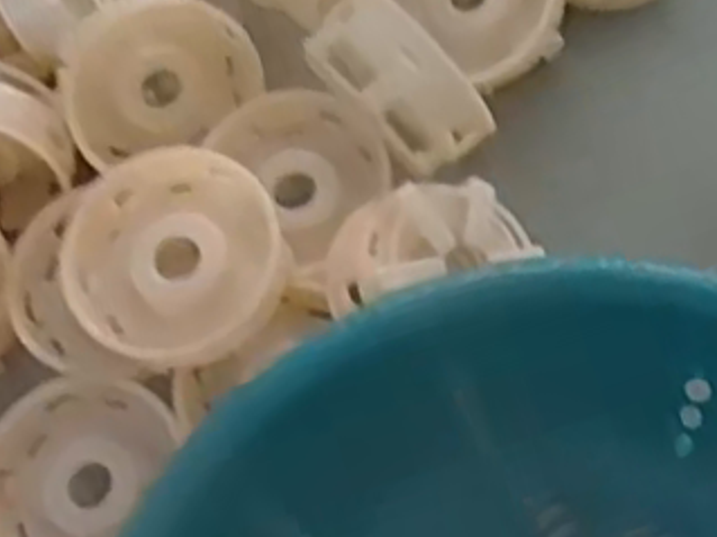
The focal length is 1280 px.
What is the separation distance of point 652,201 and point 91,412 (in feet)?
0.685

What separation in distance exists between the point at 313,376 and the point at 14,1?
0.584ft

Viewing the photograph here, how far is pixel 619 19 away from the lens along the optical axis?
0.478 m

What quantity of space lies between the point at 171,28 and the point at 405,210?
118 mm

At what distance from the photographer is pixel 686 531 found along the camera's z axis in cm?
39.2

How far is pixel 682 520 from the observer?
0.393m

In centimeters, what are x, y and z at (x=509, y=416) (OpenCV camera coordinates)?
(4.7, 4.6, 39.4)

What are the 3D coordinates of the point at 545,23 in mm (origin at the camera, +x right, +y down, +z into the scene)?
(67, -88, 453)

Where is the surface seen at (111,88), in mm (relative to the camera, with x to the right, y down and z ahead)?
(-84, -62, 451)

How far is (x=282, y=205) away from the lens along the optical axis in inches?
17.84

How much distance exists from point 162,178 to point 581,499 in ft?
0.562

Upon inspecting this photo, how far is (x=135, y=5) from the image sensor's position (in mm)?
451

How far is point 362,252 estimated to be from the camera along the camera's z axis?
1.316 feet

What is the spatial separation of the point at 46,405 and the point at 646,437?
0.646 feet

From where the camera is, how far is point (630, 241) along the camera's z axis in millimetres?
459

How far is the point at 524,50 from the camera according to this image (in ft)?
1.493

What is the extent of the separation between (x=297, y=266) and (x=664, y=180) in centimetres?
13.8

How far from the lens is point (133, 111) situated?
45.6 centimetres
